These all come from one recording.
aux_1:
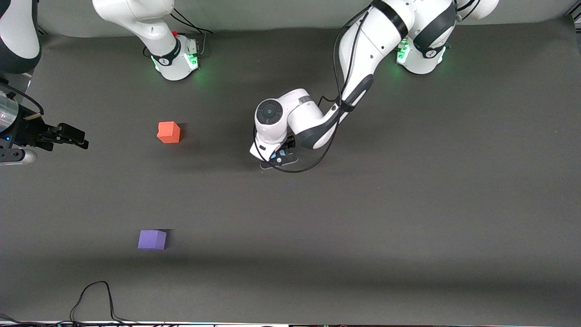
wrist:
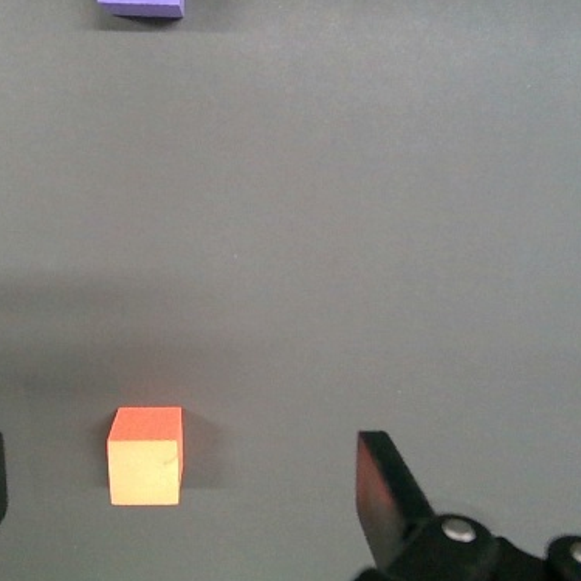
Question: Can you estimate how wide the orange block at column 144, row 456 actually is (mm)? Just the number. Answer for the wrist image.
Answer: 65

